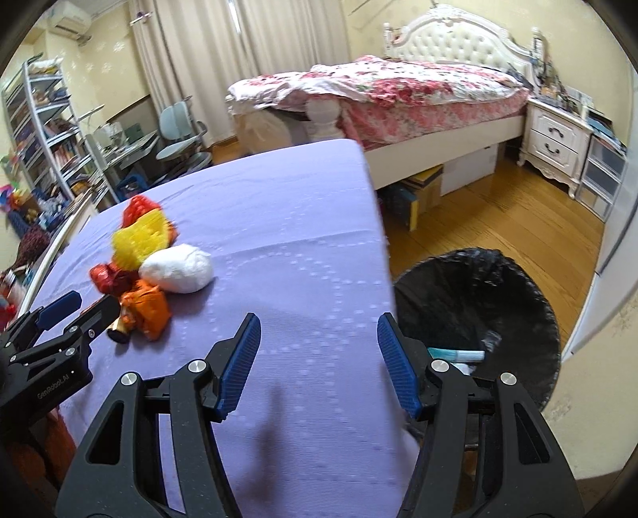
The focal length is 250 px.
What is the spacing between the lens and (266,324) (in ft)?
0.528

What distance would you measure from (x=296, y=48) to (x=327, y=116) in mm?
2649

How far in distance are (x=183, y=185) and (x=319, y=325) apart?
15.67 inches

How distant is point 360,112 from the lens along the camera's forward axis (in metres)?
0.626

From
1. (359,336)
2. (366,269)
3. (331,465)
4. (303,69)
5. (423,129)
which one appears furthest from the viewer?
(303,69)

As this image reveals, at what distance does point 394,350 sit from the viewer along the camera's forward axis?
0.294 ft

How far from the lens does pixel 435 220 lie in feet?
3.461

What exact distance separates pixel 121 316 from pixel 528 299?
19.05 inches

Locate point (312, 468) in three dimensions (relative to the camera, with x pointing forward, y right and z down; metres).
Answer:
(0.091, -0.004, 0.108)

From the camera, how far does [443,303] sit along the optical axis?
0.334m

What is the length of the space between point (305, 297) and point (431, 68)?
1.771 meters

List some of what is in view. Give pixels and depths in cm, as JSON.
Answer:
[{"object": "black-lined trash bin", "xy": [478, 295], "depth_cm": 31.8}, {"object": "teal tube", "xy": [455, 353], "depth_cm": 31.0}]

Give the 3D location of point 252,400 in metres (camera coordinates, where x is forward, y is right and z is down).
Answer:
(0.124, -0.040, 0.085)

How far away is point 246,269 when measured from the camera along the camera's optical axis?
7.96 inches

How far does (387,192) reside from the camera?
1052 mm

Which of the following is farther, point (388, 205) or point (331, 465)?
point (388, 205)

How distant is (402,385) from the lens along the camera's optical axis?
76 mm

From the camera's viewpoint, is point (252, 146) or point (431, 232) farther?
point (252, 146)
